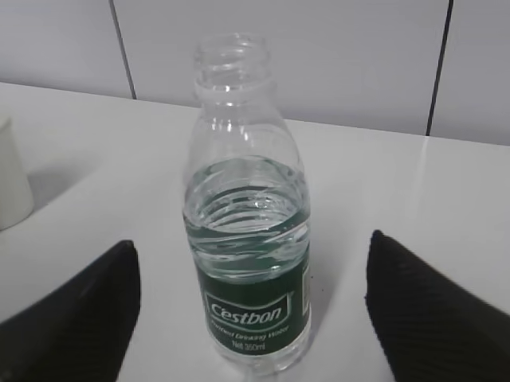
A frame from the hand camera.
Q: Someone meant to say 'the right one' of the bottle @ x=247, y=208 and the matt white paper cup @ x=17, y=199, as the camera sees them, but said 'the left one' by mistake. Which did they intend, the matt white paper cup @ x=17, y=199 or the bottle @ x=247, y=208?
[A] the bottle
[B] the matt white paper cup
A: [A]
Q: A time-of-flight sensor at the camera times light round trips. Which gives the longer round trip: the matt white paper cup @ x=17, y=199 or the bottle @ x=247, y=208?
[A] the matt white paper cup
[B] the bottle
A: [A]
Q: If the two objects were actually the same size, which would look smaller in the image, the matt white paper cup @ x=17, y=199 or the bottle @ x=247, y=208?
[A] the matt white paper cup
[B] the bottle
A: [A]
Q: Which way, left or right in the camera's view, would the bottle @ x=247, y=208 move if kicked on the side turned away from the matt white paper cup @ x=17, y=199?
[A] right
[B] left
A: [B]
